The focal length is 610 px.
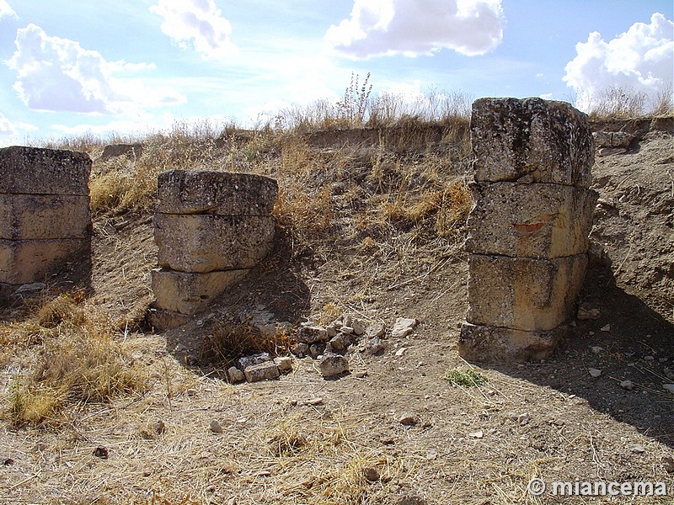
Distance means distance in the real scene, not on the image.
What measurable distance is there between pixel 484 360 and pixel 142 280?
4345mm

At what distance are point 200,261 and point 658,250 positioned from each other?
419 cm

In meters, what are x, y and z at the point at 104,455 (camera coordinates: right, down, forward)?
(-1.38, 1.21, 3.65)

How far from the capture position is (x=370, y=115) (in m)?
9.60

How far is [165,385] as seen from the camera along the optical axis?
483 centimetres

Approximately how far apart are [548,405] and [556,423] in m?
0.29

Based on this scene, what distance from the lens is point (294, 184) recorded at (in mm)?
7797

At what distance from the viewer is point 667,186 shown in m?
5.63

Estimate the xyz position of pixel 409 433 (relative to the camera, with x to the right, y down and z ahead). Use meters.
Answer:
(0.43, 1.08, 3.64)

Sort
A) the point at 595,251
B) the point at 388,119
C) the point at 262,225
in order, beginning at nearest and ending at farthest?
the point at 595,251
the point at 262,225
the point at 388,119

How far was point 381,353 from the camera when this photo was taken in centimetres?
500

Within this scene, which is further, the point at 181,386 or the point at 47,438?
the point at 181,386

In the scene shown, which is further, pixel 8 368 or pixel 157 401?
pixel 8 368

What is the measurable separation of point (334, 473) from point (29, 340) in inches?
161

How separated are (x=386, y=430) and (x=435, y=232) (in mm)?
3050

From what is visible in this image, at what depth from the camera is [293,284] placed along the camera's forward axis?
624 centimetres

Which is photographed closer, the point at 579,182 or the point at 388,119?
the point at 579,182

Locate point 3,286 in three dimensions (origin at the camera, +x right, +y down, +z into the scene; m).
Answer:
(-4.27, 0.44, 7.85)

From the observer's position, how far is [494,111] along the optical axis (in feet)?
14.9

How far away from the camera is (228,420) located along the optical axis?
4.04m

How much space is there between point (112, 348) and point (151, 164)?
5.69 m

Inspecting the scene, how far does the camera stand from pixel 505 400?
400cm

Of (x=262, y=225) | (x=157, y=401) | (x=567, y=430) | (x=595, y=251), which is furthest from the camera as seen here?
(x=262, y=225)
